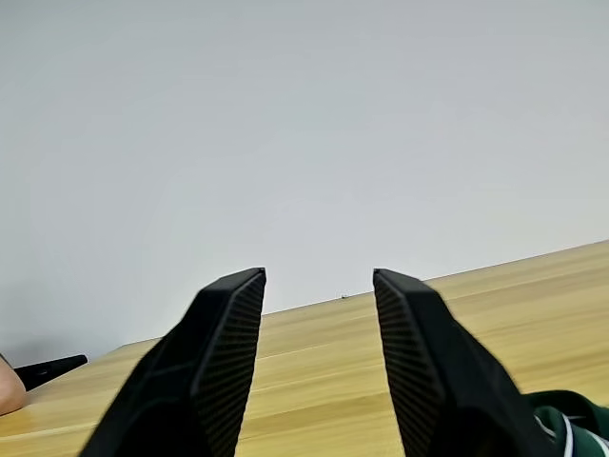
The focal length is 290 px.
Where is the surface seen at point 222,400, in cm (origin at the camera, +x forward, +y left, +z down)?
(6.4, 1.9, 3.4)

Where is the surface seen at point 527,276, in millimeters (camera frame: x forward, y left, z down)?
(602, -455, 61)

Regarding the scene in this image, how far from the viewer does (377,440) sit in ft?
0.817

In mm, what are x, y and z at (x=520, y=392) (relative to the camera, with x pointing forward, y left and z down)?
(54, -40, 27)

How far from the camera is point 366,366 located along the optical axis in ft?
1.258

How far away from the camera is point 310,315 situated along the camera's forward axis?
66.6cm

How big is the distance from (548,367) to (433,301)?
1.110ft

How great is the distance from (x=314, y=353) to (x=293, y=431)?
176 millimetres

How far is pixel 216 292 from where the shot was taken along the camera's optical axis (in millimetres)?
72

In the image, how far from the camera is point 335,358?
1.398ft

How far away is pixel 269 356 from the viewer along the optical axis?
486 mm

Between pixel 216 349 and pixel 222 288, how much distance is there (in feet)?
0.054

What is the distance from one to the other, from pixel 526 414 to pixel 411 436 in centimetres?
2.7

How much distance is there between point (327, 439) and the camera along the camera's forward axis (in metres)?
0.263

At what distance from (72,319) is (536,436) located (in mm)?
1045

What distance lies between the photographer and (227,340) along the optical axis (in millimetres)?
66

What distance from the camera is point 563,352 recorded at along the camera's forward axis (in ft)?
1.051
